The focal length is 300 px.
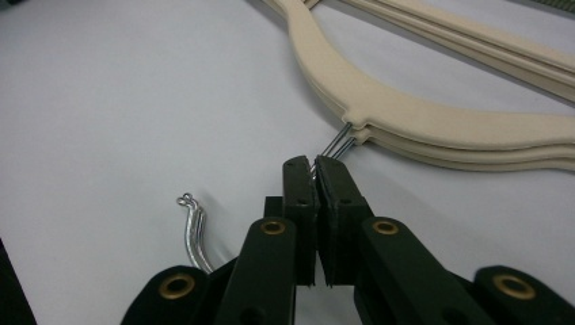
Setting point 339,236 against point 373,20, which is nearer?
point 339,236

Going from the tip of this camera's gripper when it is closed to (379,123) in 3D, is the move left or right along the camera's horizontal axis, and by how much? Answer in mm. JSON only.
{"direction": "right", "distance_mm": 22}

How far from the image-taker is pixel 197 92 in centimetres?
15.4

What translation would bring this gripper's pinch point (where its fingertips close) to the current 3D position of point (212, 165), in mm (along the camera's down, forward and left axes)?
(-7, 21, 43)

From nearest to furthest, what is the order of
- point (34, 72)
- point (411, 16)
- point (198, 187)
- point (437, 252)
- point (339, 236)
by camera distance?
point (339, 236), point (437, 252), point (198, 187), point (411, 16), point (34, 72)

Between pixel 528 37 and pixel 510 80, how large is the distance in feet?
0.095

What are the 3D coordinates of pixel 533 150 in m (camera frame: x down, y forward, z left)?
(-0.004, 0.091, -0.077)

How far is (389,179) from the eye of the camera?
4.66 inches

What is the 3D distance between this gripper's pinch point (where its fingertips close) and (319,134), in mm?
27

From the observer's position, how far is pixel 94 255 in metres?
0.123

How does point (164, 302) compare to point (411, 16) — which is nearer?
point (164, 302)

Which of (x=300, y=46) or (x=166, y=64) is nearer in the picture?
(x=300, y=46)

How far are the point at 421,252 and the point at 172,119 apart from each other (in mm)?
129

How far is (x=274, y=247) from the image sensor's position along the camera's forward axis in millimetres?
64

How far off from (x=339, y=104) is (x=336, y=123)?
0.022m

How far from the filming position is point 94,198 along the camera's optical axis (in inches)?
5.32

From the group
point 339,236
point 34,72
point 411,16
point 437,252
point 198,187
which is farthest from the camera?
point 34,72

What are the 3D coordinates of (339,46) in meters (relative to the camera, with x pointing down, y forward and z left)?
(-0.061, 0.154, -0.028)

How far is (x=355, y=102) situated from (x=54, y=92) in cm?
17.4

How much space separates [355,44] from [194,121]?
9.2cm

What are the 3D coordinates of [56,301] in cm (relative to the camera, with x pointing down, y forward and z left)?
(5.5, 11.6, 9.2)

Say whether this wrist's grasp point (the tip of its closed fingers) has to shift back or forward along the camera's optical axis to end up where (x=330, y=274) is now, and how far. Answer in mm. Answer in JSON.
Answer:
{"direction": "back", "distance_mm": 34}

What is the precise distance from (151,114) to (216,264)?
0.093 metres

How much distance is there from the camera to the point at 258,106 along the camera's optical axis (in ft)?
0.473

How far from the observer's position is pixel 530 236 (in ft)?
0.333

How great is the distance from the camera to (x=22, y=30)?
20.3cm

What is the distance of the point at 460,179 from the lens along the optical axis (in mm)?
114
